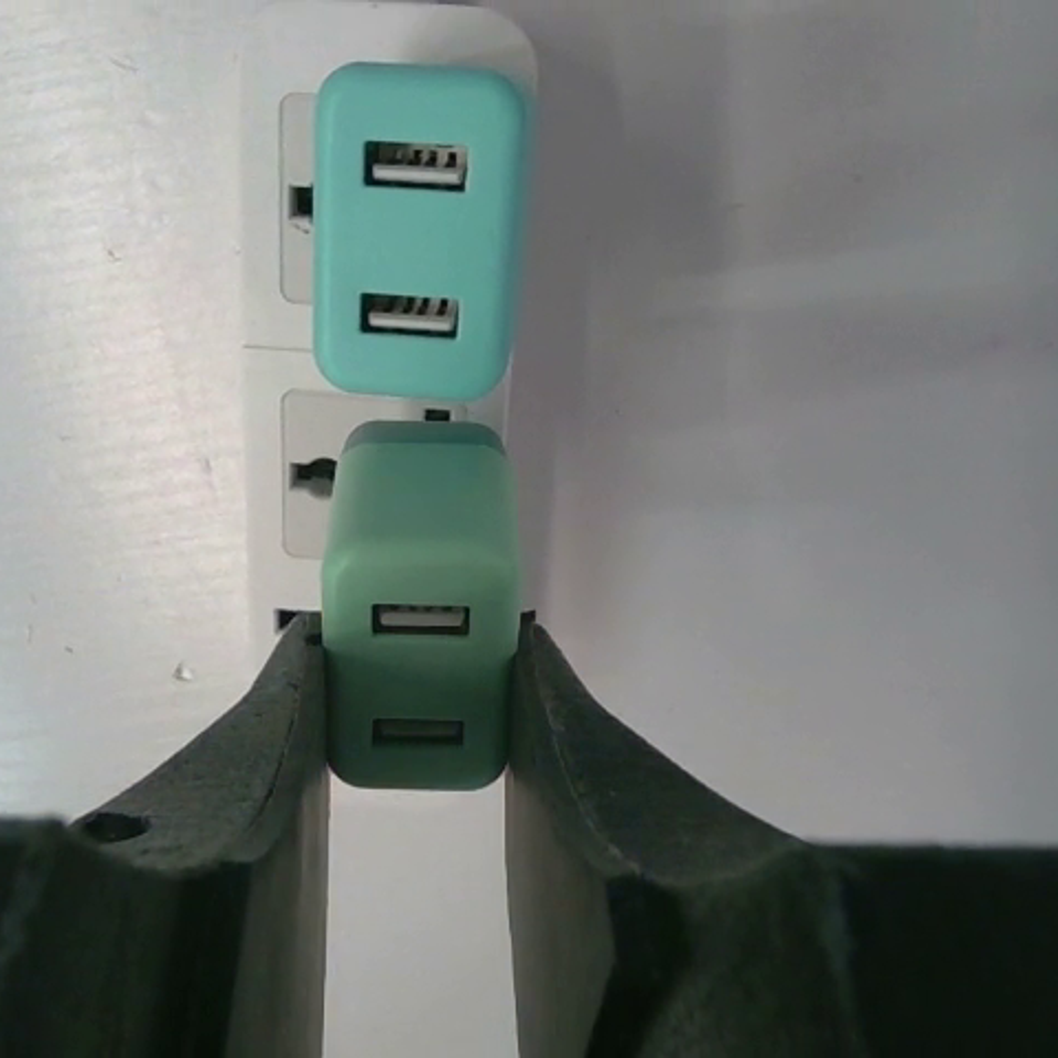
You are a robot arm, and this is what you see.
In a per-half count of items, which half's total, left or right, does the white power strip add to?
left

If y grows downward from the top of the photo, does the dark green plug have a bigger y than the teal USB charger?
yes

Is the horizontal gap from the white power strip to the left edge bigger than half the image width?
no

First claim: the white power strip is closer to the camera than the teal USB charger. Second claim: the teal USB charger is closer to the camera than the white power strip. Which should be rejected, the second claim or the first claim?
the first claim

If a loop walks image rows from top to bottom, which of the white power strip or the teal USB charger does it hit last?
the white power strip

